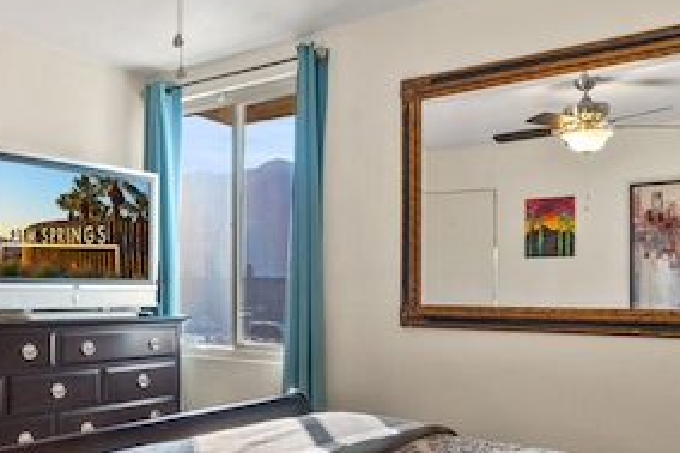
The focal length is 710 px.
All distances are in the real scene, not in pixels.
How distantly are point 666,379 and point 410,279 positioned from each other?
1.14 metres

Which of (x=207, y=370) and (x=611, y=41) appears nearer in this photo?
(x=611, y=41)

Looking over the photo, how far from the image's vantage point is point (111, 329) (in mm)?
3366

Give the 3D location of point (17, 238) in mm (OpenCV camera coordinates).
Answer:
(-1566, 60, 3311)

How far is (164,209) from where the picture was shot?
422cm

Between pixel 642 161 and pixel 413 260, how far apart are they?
1.04 metres

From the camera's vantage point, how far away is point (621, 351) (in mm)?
2907

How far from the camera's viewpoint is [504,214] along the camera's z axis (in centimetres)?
324

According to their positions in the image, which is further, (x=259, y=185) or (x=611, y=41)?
(x=259, y=185)

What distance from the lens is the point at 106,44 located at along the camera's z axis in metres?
3.94

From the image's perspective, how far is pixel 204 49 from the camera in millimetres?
4041

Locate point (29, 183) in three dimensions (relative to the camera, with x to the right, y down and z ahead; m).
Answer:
(-1.53, -0.21, 3.38)

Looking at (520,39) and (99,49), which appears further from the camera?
(99,49)

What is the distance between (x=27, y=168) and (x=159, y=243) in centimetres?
98

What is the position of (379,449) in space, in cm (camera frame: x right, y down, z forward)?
(10, 61, 192)

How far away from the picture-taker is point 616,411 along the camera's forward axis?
288 centimetres

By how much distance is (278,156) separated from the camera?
4115 mm

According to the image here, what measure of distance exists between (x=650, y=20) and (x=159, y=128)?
2639 mm

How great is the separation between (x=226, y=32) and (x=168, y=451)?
8.62ft

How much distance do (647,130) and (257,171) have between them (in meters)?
2.10

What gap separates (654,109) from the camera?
2.96 metres
